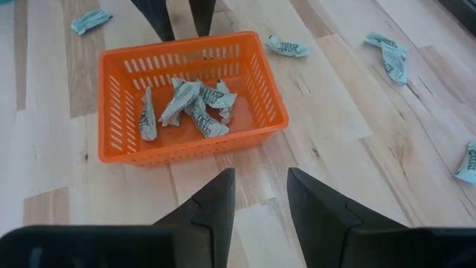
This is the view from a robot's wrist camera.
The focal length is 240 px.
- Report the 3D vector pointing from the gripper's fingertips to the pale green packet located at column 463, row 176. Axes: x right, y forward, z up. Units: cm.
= (21.5, 12.9, -2.2)
